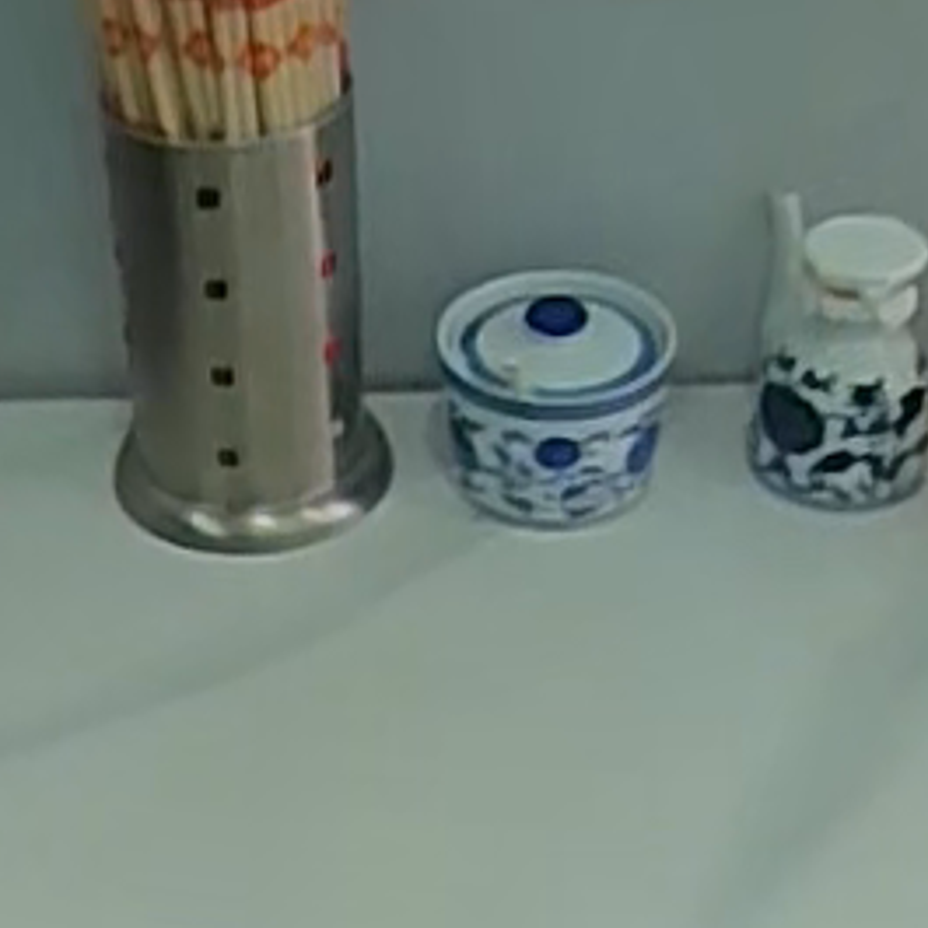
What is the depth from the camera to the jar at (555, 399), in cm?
88.1
